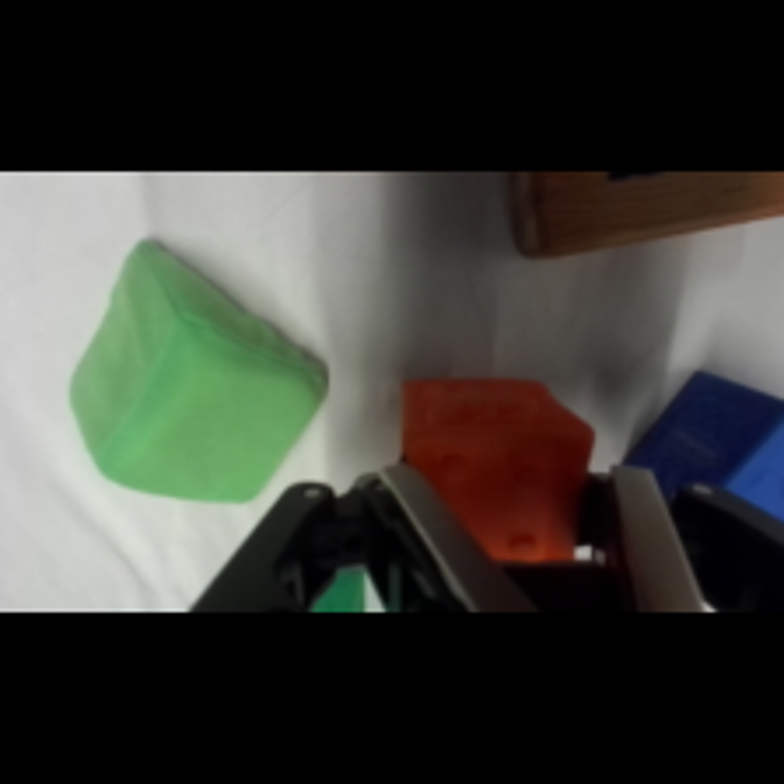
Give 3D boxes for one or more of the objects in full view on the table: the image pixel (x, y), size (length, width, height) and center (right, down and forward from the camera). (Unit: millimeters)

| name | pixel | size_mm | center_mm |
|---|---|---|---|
| light green block | [180, 393] | [94, 79, 46] | [-83, -1, 176] |

